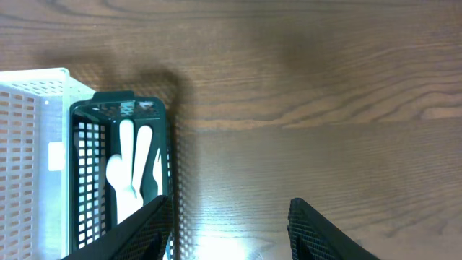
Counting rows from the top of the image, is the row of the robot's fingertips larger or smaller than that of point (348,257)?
smaller
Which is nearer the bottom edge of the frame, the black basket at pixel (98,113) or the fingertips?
the fingertips
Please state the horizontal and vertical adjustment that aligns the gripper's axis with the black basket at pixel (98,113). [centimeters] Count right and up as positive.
[-18.6, -4.6]
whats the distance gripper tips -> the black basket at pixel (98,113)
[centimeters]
30.5
